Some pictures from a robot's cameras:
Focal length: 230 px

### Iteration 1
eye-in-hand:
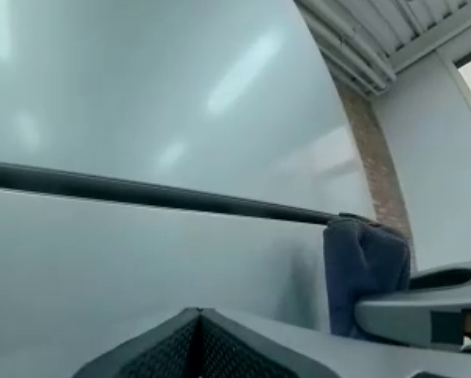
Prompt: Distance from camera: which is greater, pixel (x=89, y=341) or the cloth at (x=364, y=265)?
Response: the cloth at (x=364, y=265)


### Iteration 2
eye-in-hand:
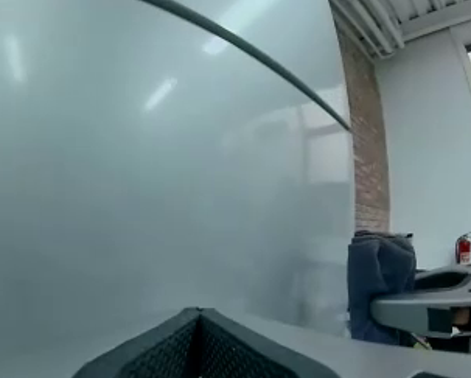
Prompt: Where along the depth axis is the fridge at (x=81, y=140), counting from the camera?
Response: 103 millimetres

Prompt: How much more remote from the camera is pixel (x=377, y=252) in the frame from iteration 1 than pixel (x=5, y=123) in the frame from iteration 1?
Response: 67 millimetres

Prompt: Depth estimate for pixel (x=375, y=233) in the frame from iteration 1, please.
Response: 162 millimetres

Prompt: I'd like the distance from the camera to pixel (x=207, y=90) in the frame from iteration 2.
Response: 159 millimetres

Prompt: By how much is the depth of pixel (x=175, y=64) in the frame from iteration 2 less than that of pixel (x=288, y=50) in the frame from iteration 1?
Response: 220 millimetres

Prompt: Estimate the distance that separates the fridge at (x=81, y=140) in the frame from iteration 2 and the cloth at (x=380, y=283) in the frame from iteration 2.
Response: 257 millimetres

